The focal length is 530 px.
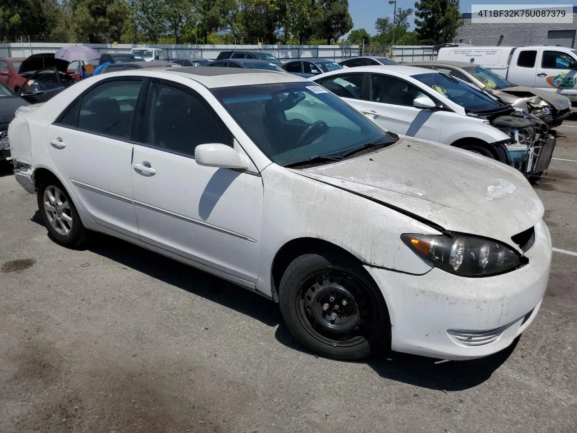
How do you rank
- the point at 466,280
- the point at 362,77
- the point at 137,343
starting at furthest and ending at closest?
the point at 362,77 → the point at 137,343 → the point at 466,280

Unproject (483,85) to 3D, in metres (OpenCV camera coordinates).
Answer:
(4.10, -2.75, 11.18)

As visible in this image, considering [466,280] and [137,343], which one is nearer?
[466,280]

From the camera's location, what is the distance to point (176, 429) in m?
2.77

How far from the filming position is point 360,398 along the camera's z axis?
2979 millimetres

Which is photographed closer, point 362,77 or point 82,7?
point 362,77

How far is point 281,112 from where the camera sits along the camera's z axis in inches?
153

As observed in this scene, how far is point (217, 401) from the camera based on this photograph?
9.74ft

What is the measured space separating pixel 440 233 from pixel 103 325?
94.8 inches

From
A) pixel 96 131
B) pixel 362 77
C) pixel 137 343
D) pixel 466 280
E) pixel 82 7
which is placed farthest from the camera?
pixel 82 7

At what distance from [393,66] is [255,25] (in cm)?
4978

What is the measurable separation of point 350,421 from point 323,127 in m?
2.12

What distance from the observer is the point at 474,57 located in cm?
1630

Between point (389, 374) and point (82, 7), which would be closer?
point (389, 374)

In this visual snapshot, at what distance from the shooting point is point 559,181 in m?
7.89

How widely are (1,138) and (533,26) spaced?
1785 inches

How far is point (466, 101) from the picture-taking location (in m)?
7.59

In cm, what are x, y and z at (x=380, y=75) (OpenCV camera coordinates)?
(132, -202, 762)

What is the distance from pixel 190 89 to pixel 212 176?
2.38ft

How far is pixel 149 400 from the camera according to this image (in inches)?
118

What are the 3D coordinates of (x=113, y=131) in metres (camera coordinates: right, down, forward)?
(-1.39, -0.67, 4.23)

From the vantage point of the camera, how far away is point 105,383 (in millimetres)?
3127

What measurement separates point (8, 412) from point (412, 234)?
2.37 meters
